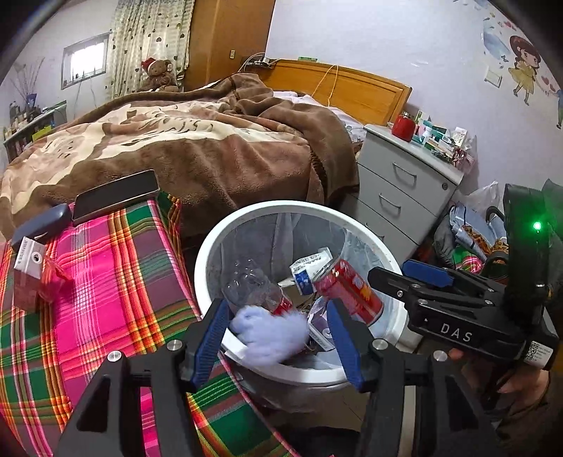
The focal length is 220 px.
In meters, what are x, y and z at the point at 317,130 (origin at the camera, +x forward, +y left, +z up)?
(0.647, -0.129, 0.392)

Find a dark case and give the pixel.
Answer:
(42,223)

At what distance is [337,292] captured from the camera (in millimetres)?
228

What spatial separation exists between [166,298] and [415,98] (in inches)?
50.67

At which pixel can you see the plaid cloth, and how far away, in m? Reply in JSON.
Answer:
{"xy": [106, 281], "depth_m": 0.173}

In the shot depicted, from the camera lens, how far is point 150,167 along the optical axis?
0.434 meters

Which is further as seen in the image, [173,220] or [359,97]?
[359,97]

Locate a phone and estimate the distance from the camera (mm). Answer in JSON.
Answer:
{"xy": [116, 195], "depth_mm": 257}

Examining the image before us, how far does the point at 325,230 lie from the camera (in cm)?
31.9

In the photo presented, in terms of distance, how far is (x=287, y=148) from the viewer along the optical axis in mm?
645

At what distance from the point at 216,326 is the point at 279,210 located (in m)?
0.225

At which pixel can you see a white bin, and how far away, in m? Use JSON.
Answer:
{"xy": [211, 246], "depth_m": 0.225}

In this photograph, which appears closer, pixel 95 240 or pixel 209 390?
pixel 209 390

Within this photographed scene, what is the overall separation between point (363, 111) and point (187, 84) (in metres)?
1.912

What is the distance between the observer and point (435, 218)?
23.47 inches

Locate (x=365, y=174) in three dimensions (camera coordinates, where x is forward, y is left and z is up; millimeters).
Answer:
(752, -329, 276)

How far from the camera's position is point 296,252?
1.158 feet

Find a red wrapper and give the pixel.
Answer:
(53, 278)

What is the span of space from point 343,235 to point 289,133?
56.4 cm

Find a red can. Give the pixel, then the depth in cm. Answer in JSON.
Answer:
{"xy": [348, 288], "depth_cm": 22.6}

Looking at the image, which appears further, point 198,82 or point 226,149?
point 198,82

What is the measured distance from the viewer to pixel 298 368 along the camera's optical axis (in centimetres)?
15.0

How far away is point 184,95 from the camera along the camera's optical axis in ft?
3.387
